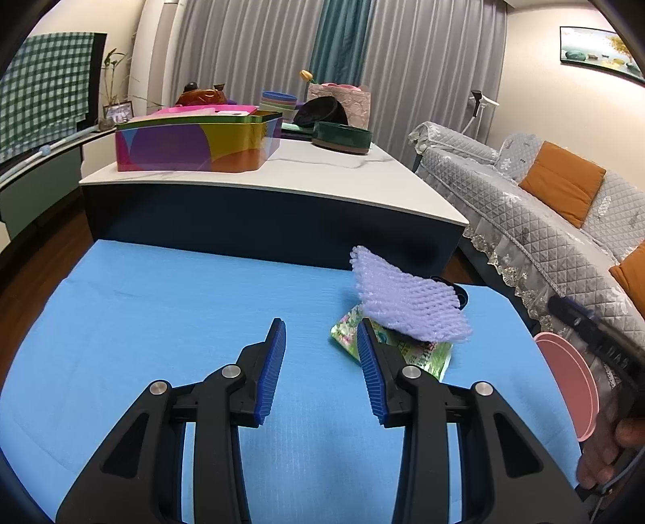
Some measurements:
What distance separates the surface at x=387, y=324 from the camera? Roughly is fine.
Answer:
7 inches
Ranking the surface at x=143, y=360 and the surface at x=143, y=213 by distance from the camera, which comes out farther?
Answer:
The surface at x=143, y=213
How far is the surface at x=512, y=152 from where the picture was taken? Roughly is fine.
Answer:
51 inches
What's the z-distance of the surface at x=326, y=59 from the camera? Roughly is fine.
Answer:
57 inches
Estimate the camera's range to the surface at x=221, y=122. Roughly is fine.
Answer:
10 inches
